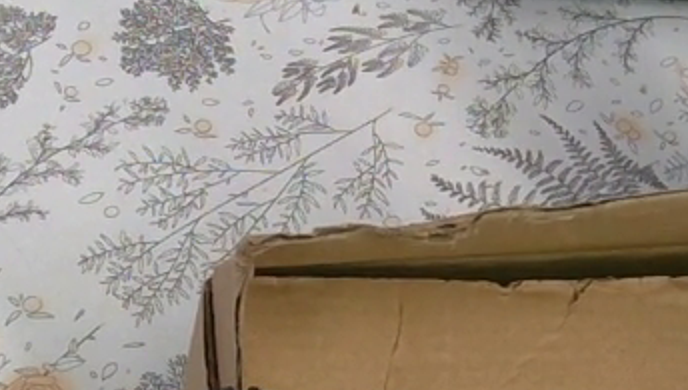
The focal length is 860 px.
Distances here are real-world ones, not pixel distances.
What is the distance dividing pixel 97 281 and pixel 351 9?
0.651 ft

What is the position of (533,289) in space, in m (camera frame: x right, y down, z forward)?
(0.040, 0.021, 0.187)

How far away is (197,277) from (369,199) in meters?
0.090

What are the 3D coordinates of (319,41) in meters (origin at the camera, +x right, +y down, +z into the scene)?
(-0.014, -0.076, 0.448)

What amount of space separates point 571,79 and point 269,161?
0.169 m

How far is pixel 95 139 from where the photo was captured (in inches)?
15.53

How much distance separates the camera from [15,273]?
0.354m

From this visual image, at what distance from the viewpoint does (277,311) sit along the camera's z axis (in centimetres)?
17.3

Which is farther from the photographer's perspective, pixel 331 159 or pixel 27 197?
pixel 331 159

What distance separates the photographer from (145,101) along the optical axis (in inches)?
16.14

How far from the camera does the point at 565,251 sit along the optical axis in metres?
0.183

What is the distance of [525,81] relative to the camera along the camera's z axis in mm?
461

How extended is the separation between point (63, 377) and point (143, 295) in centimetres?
4.9

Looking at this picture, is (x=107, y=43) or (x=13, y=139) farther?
(x=107, y=43)

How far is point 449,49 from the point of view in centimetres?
46.1

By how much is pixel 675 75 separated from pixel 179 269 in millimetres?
286

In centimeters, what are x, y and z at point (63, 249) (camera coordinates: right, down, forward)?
(-12.2, 2.3, 36.4)

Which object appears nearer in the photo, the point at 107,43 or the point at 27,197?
the point at 27,197

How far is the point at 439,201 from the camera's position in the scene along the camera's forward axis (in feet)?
1.357

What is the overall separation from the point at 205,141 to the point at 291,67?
0.062m

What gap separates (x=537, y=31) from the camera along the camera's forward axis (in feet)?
1.571
